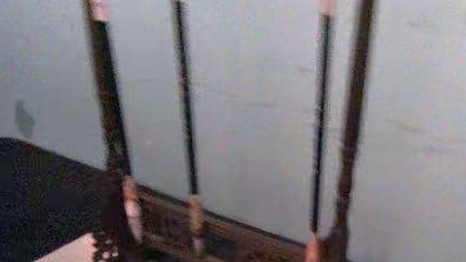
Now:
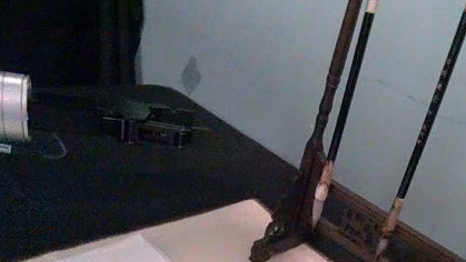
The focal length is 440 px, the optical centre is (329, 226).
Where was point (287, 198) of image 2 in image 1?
[103, 223]
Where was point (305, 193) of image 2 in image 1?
[122, 214]
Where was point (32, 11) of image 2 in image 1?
out of view
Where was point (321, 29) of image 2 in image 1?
[122, 44]
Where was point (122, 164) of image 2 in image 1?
out of view
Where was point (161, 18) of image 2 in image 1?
out of view
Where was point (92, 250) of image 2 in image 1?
out of view
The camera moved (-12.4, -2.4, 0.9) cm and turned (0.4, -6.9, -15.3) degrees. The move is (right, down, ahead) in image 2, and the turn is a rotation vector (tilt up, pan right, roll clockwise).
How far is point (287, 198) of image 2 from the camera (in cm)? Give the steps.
In image 1: (103, 223)
Lens distortion: small
With the camera's turn undone = (103, 223) rotated by (-0.4, 6.9, 15.3) degrees = (174, 176)
Disparity in x = 174 - 287 = -113 px
Pixels from centre = 174 - 329 = -155 px
Depth = (focal length × move right - pixels from centre × move ahead) / disparity = (440 × (-12.4) - (-155) × 0.9) / (-113) = (-5456 - (-139.5)) / (-113) = -5316.5 / (-113) = 47.0 cm
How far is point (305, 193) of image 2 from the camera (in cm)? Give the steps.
In image 1: (122, 214)
Lens distortion: small
With the camera's turn undone = (122, 214) rotated by (-0.4, 6.9, 15.3) degrees = (192, 173)
Disparity in x = 192 - 305 = -113 px
Pixels from centre = 192 - 329 = -137 px
Depth = (focal length × move right - pixels from centre × move ahead) / disparity = (440 × (-12.4) - (-137) × 0.9) / (-113) = (-5456 - (-123.3)) / (-113) = -5332.7 / (-113) = 47.2 cm
